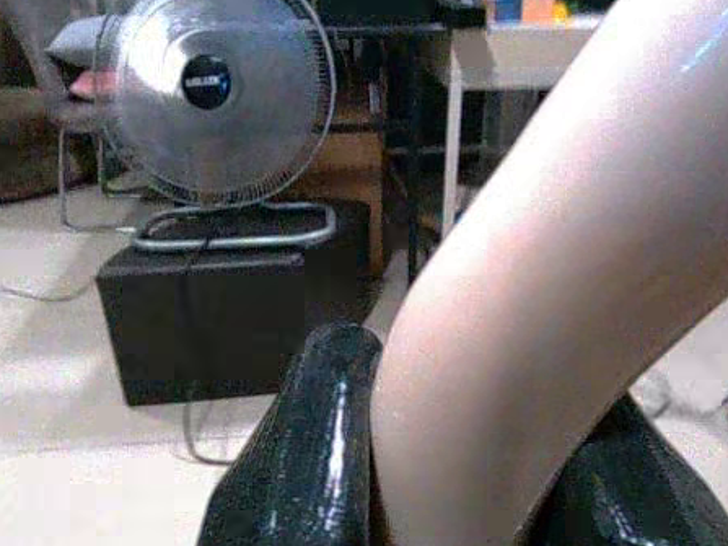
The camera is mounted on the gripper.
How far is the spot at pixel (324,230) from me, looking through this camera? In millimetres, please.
It's roughly 1233 mm from the lens.
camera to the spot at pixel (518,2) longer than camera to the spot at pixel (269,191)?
yes
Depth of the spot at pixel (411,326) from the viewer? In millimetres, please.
The spot at pixel (411,326) sits about 66 mm away.
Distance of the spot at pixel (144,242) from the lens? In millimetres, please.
Around 1205 mm.
